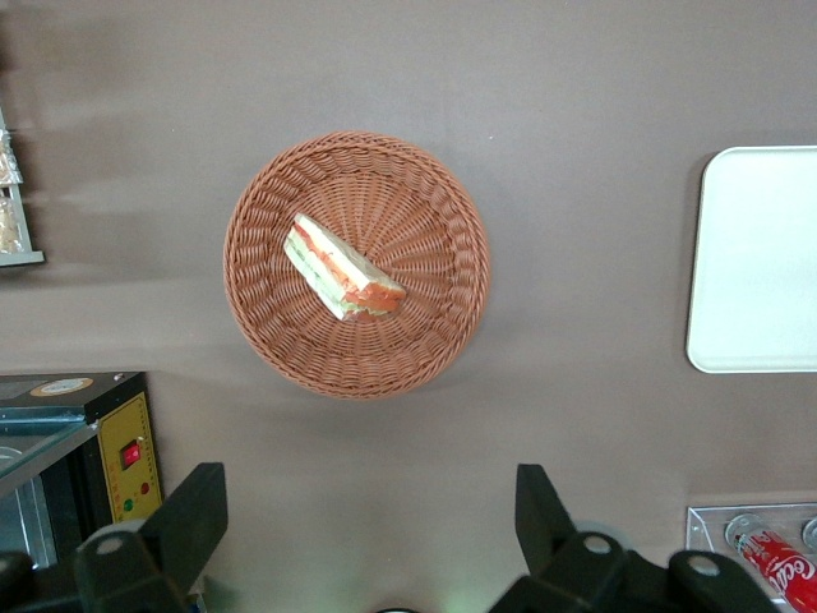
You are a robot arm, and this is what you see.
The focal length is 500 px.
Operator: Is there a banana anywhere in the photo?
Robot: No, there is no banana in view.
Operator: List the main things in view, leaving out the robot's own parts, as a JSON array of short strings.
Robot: ["round wicker basket", "sandwich", "white tray", "black appliance with a yellow panel", "drink with a red label", "clear tray", "rack with whitish packets"]
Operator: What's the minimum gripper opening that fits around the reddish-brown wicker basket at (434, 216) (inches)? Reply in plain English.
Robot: It measures about 11.5 inches.
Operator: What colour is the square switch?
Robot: Bright red
